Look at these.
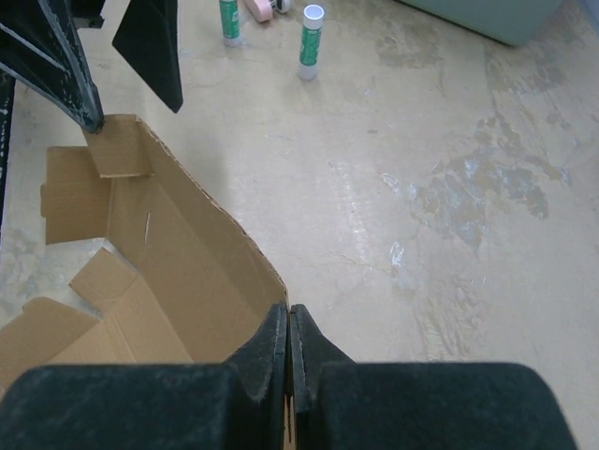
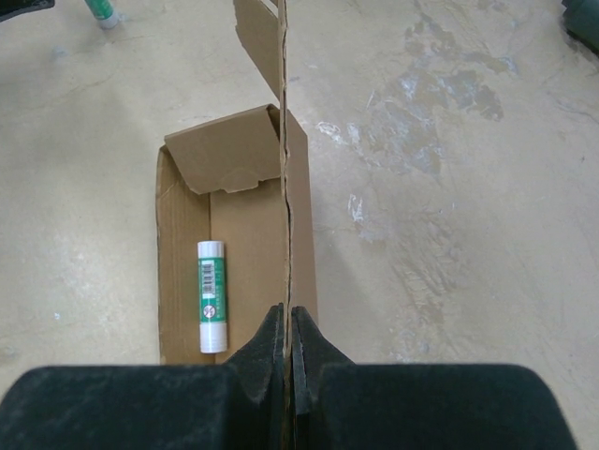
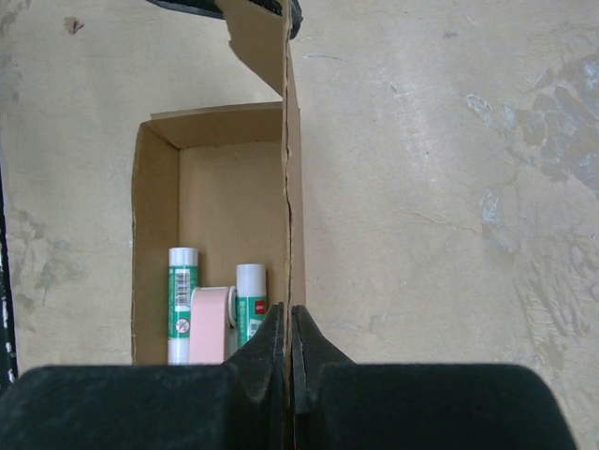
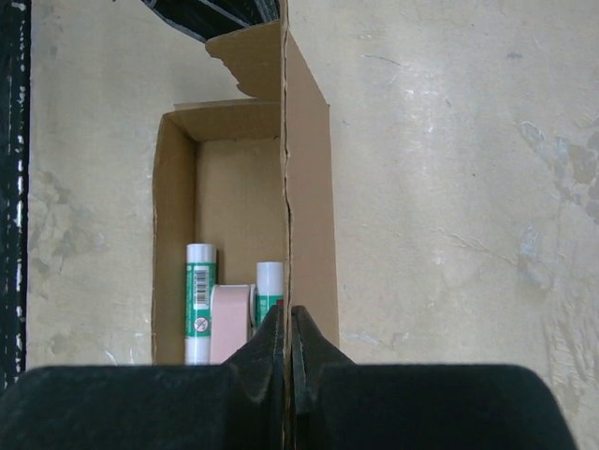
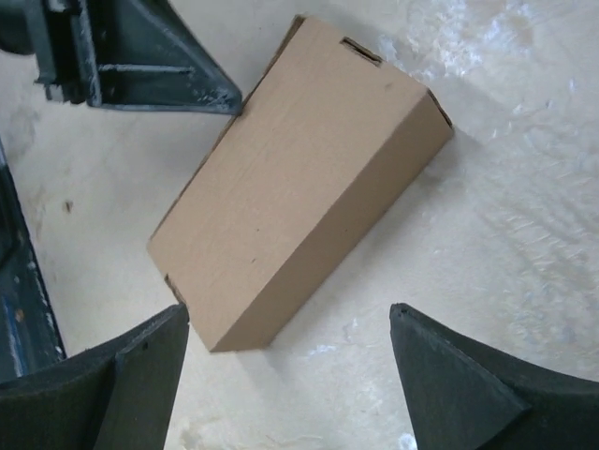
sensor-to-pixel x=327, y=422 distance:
24.0 cm
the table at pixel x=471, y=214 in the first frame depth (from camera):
40.5 cm
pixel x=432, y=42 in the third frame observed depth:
31.6 cm
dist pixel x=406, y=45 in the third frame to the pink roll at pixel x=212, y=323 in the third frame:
25.2 cm
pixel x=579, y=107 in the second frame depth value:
37.9 cm
